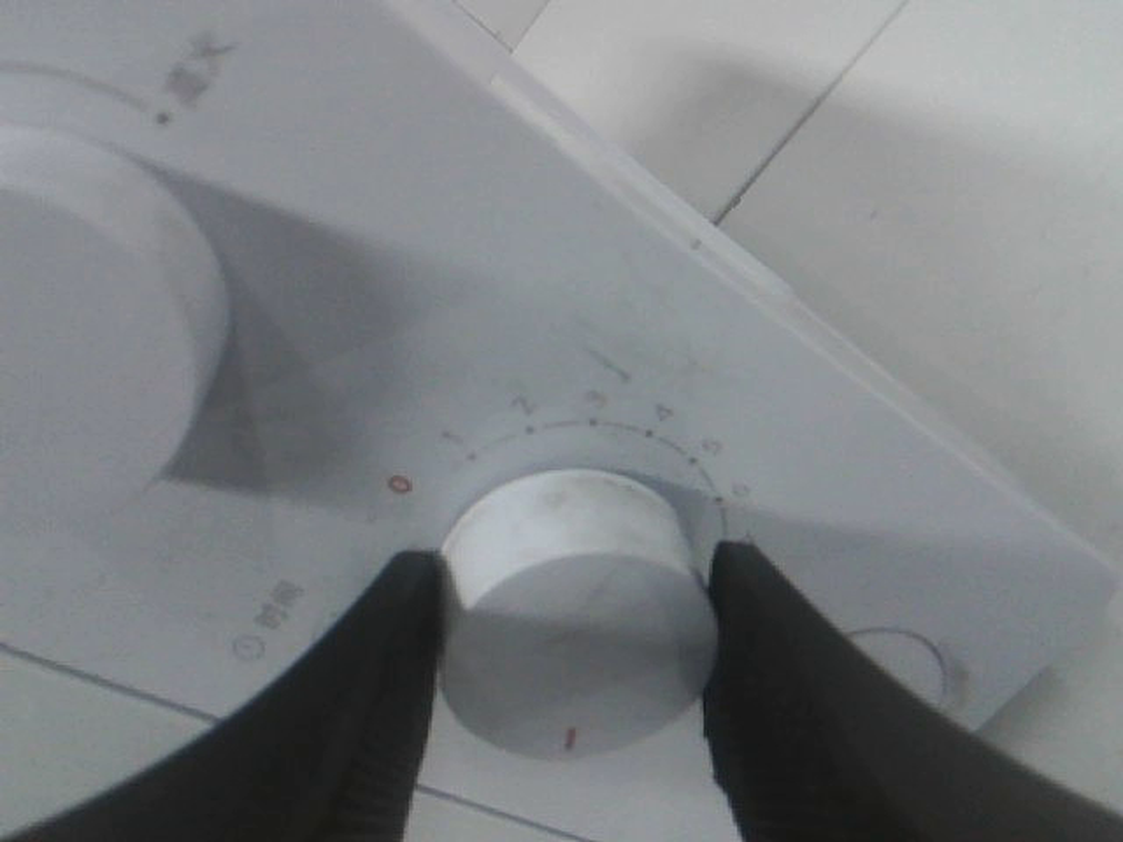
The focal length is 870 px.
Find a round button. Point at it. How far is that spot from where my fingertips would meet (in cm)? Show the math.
Where the fingertips would meet: pixel (563, 613), depth ≈ 12.0 cm
Round button: pixel (114, 311), depth ≈ 8.2 cm
Forward = object depth - fingertip depth = 8.2 - 12.0 = -3.8 cm
Right of the fingertips ≈ -4.2 cm
Down from the fingertips ≈ -3.8 cm
Straight-line distance = √(forward² + right² + down²) = √((-3.8)² + (-4.2)² + (-3.8)²) = 6.8 cm
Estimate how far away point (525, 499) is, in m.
0.107
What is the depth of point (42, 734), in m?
0.119
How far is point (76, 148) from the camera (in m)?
0.086
